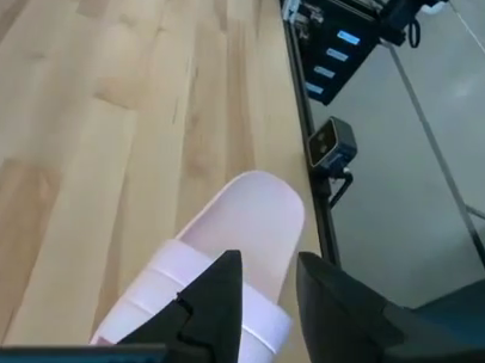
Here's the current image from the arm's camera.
Prompt: What's the straight-line gap from fingertip to the ribbed pale pink slide?
a) 0.214 meters
b) 0.151 meters
c) 0.303 meters
Response: a

